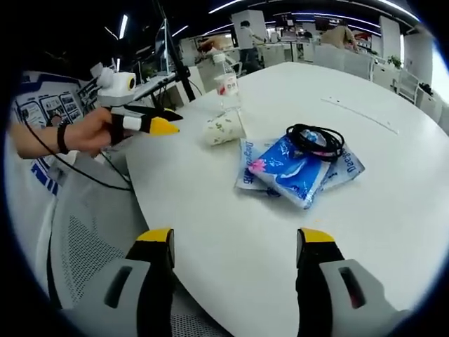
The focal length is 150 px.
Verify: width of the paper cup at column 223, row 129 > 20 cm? No.
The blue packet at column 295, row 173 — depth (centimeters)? Approximately 18.9 cm.
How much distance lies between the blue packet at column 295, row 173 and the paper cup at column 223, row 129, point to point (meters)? Approximately 0.160 m.
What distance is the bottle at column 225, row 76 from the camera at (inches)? Approximately 12.8 in.
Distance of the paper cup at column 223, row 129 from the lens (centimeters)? Approximately 28.1 cm.
